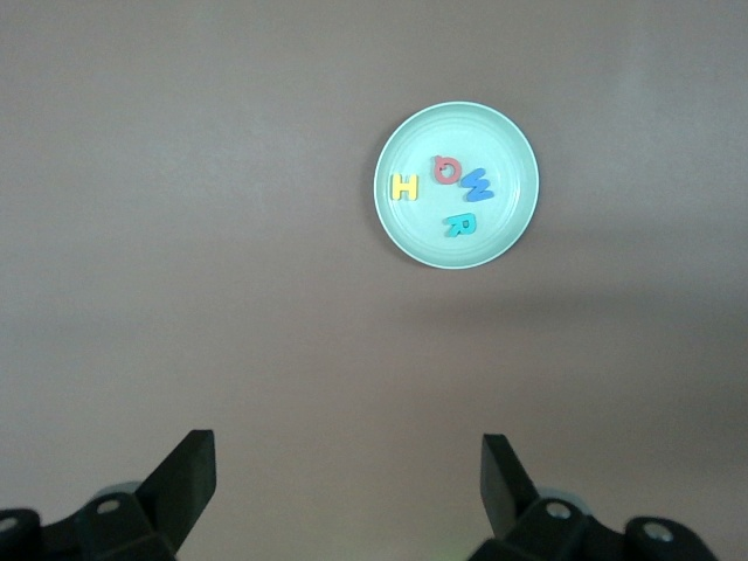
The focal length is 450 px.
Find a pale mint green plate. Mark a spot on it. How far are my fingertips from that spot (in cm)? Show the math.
Where the fingertips would meet: pixel (349, 456), depth ≈ 16.4 cm
Pale mint green plate: pixel (465, 131), depth ≈ 55.4 cm
Ahead = object depth − fingertip depth = 55.4 − 16.4 = 39.0 cm
Right of the fingertips ≈ 11.8 cm
Down from the fingertips ≈ -25.1 cm
Total distance = √(ahead² + right² + down²) = √(39.0² + 11.8² + (-25.1)²) = 47.9 cm
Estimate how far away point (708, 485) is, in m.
0.646
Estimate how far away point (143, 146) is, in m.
0.573
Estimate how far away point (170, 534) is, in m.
0.121
